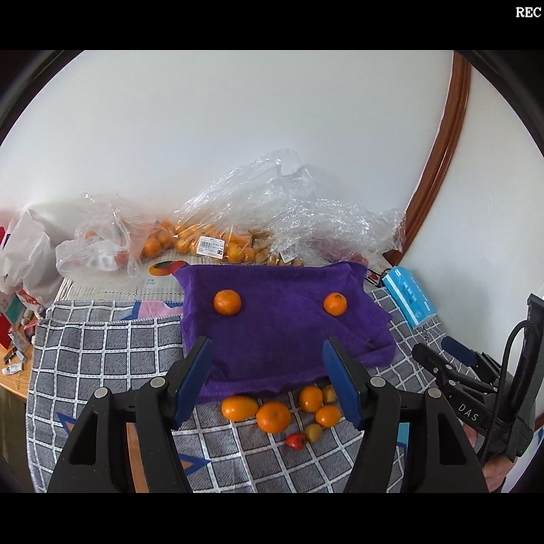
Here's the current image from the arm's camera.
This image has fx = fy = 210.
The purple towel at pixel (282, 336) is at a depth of 0.320 meters.
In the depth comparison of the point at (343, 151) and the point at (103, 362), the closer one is the point at (103, 362).
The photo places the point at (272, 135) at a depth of 0.362 meters.
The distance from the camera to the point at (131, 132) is 0.266 meters.
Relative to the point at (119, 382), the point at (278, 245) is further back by 0.214 meters.
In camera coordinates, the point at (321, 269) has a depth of 0.424 meters.
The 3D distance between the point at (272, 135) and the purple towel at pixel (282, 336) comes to 0.401 meters.
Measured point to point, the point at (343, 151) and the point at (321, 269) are 0.309 meters apart.
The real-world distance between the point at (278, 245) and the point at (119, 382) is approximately 0.364 meters.
